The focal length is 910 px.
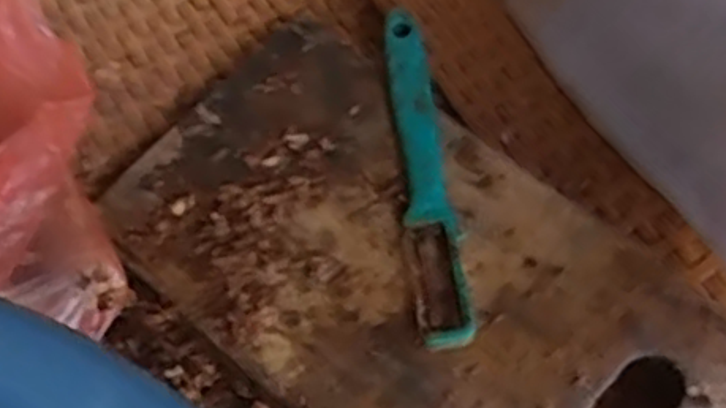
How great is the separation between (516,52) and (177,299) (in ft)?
0.72

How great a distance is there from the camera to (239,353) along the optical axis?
380mm

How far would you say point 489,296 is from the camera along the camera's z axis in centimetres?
39.5

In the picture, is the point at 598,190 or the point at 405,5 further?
the point at 405,5

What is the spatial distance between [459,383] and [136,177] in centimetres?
17.4

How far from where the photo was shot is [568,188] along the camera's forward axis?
438 millimetres

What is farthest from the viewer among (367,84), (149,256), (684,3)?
(367,84)

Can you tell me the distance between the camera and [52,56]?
352mm

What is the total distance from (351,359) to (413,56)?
0.498 feet

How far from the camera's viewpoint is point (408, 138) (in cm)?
41.6

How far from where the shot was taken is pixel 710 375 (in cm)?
37.9

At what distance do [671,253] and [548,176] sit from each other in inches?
2.64

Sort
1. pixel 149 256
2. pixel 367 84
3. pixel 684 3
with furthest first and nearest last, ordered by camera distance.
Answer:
1. pixel 367 84
2. pixel 149 256
3. pixel 684 3

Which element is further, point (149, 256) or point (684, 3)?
point (149, 256)

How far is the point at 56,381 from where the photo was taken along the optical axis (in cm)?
20.8

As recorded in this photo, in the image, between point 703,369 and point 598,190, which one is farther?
point 598,190

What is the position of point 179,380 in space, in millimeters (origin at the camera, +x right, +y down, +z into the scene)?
(-77, 74, 379)

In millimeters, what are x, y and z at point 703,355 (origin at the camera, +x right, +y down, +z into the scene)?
(143, 64, 383)

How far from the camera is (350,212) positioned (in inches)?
16.20

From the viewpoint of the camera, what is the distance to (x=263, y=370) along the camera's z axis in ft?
1.24

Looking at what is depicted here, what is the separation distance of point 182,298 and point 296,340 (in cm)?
5.4

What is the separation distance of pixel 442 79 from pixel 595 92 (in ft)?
0.25

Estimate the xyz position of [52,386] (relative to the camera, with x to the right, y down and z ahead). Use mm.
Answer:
(-72, 42, 208)
